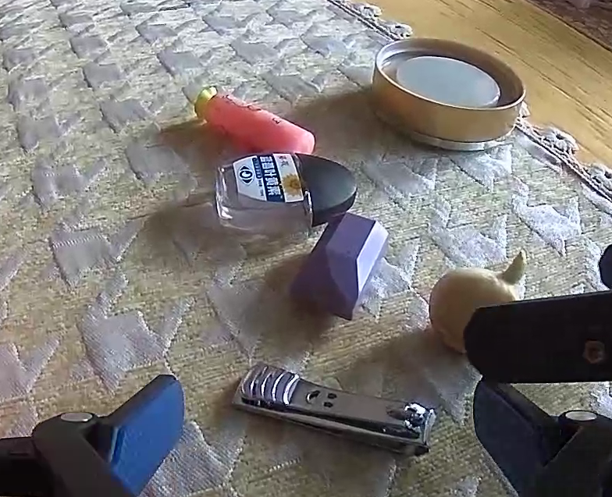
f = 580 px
- depth at the spot at (394, 77): 27.4cm
- depth at the black cap at (332, 189): 21.6cm
- depth at the silver nail clipper at (336, 409): 15.7cm
